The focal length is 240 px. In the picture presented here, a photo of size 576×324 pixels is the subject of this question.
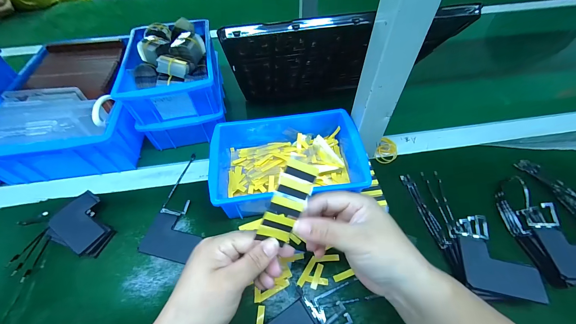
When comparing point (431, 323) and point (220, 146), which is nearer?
point (431, 323)

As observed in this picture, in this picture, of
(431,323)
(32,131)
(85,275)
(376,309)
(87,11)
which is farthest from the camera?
(87,11)

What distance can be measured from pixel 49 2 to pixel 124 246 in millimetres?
991

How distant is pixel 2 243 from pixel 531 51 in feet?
6.951

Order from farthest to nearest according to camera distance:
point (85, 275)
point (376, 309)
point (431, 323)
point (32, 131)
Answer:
point (32, 131) → point (85, 275) → point (376, 309) → point (431, 323)

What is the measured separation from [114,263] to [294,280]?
22.6 cm

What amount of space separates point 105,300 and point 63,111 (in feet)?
0.931

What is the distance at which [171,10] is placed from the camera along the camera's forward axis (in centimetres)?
78.0

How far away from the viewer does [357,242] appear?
0.194 metres

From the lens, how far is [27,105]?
377 millimetres

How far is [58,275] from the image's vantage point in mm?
300

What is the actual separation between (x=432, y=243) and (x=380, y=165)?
0.423ft

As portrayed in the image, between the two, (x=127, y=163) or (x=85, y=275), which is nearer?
(x=85, y=275)

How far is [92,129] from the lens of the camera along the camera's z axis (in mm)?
392

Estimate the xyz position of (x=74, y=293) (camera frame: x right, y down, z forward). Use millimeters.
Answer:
(-252, 155, 289)

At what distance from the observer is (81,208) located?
0.326 metres

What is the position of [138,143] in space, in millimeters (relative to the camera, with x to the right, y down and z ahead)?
(-249, -32, 408)

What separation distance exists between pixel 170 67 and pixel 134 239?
0.241 m

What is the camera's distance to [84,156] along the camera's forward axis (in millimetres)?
355

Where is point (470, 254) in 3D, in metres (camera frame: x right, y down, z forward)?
(0.206, 0.104, 0.277)

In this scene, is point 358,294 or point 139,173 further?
point 139,173

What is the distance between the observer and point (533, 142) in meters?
0.411

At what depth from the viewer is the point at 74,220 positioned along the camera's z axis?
315 millimetres
